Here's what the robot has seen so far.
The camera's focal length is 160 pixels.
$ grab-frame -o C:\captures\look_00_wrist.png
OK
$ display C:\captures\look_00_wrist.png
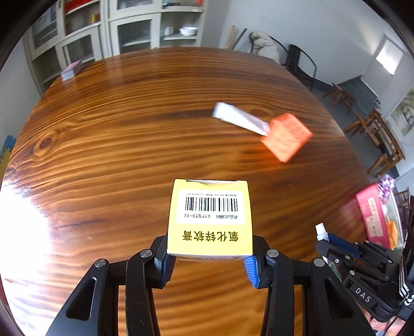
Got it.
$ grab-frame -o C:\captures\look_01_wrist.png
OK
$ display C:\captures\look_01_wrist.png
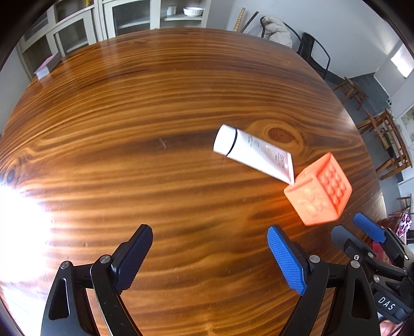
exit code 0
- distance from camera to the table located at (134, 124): 162 millimeters
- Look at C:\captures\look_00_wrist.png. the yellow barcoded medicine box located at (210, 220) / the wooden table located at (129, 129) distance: 212 millimeters
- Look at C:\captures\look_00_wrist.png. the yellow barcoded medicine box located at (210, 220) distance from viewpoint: 86 millimeters
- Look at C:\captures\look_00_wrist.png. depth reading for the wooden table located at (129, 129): 221 millimeters
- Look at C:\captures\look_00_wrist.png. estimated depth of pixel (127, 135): 215 millimeters
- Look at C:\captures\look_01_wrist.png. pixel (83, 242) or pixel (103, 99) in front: pixel (83, 242)
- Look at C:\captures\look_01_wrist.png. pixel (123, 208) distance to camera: 132 millimeters
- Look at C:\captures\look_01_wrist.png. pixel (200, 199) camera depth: 147 millimeters
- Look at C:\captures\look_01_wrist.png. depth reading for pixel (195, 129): 171 millimeters
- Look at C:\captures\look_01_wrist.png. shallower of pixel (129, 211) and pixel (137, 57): pixel (129, 211)
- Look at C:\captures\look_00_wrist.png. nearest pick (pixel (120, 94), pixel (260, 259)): pixel (260, 259)
